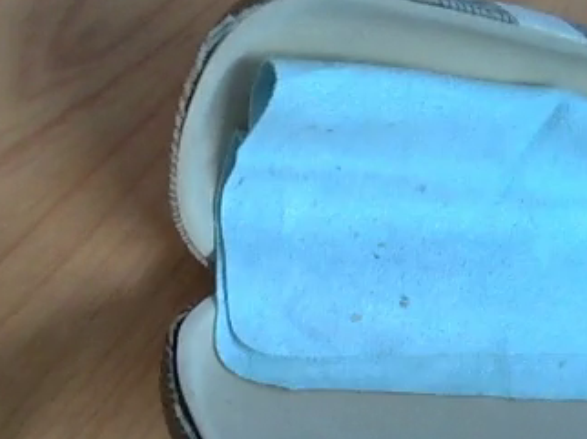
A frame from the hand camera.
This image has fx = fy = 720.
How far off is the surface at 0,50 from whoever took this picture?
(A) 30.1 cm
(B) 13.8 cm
B
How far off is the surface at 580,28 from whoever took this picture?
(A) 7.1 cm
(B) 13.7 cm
B
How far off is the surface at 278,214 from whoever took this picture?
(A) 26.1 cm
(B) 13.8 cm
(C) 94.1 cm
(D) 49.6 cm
B
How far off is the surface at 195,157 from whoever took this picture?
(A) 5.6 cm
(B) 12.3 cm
B
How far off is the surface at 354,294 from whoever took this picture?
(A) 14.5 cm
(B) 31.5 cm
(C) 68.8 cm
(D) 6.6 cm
A
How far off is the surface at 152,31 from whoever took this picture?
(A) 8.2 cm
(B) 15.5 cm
B
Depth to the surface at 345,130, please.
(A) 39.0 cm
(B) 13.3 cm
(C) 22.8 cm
B
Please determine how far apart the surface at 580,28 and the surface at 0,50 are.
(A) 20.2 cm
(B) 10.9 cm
B
